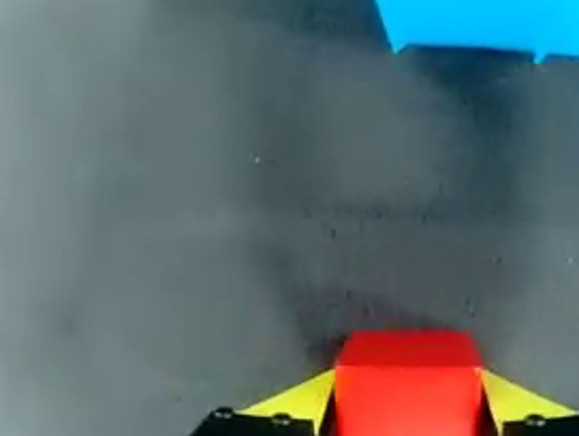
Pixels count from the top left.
How far is point (276, 18) from where the picture was taken? [mm] A rough figure will do. Write numbers in words.
Answer: one hundred twenty-one millimetres
Could you work out the distance between the red cube at pixel (407, 428) and point (216, 229)? [mm] A rough figure will do. Write numbers in words.
Answer: seventy-two millimetres
Estimate the camera's range to point (75, 95). [mm] A rough figure will do. Write numbers in words.
Answer: one hundred forty-six millimetres
Depth estimate for the red cube at pixel (407, 428), please. [mm] A rough figure will do. Write numbers in words.
Answer: eighty-three millimetres
How far is point (377, 146) from where the picture was taken? [mm] A rough figure will do. Write numbers in words.
Answer: one hundred ten millimetres
